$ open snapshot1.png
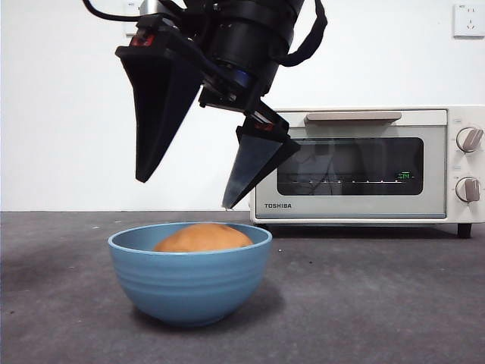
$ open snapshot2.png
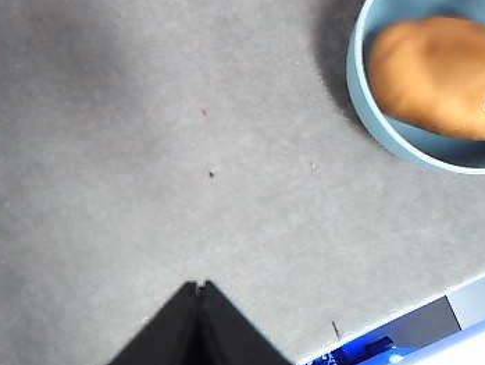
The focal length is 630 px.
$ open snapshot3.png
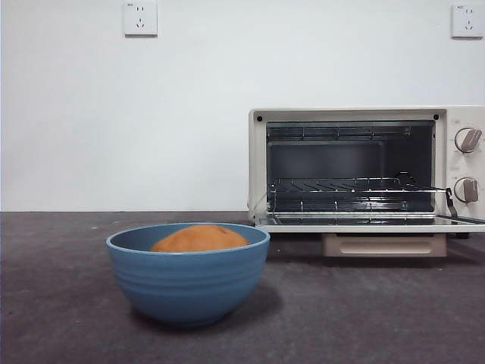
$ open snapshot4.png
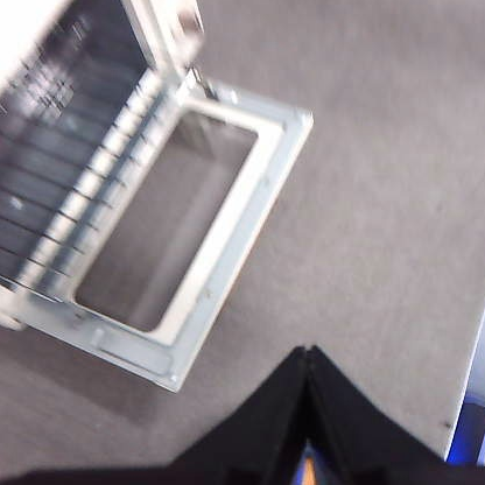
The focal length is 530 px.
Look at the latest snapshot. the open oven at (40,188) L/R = left
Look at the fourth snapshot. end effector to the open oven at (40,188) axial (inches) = 13
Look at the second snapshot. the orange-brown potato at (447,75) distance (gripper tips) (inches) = 10
